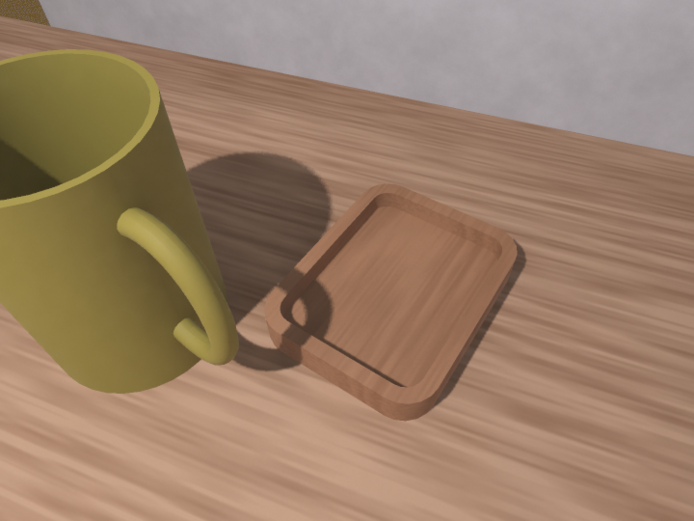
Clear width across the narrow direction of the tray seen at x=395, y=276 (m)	0.07 m
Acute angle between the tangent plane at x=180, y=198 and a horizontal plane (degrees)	90 degrees
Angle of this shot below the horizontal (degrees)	51 degrees
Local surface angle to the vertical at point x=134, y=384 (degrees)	0 degrees
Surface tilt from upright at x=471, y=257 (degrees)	90 degrees
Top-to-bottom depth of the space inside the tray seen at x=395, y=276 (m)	0.01 m
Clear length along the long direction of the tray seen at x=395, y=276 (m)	0.09 m
